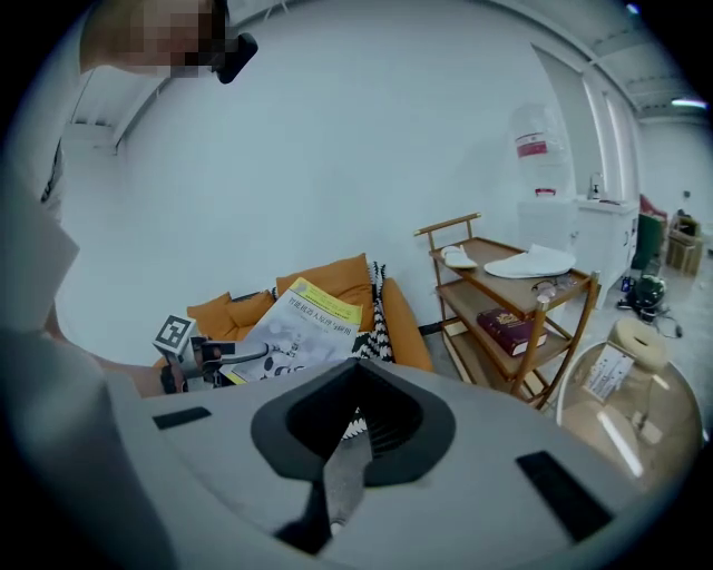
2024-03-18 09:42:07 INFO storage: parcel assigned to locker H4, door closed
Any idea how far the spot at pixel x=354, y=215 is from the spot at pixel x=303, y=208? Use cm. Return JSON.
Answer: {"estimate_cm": 29.0}
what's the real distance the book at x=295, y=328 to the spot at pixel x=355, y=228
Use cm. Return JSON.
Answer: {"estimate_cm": 72.2}
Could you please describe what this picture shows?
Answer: A wide-angle view of a white-walled room shows a grey gripper device in front, a book held up before orange cushions, a wooden shelf cart and a round glass-topped table.
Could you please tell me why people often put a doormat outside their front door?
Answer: People use a doormat to wipe dirt and water off their shoes before going inside.
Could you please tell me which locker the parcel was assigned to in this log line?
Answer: Locker H4
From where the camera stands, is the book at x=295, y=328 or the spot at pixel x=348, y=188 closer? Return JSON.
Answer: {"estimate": "book at x=295, y=328"}
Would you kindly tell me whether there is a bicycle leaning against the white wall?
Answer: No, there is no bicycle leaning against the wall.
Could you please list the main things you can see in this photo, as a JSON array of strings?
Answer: ["wooden shelf cart", "white shoes", "dark red book", "book with a yellow and grey cover", "orange cushions", "round glass-topped table", "cube with a black-and-white marker", "white wall"]
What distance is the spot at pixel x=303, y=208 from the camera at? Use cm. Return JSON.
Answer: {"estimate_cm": 87.7}
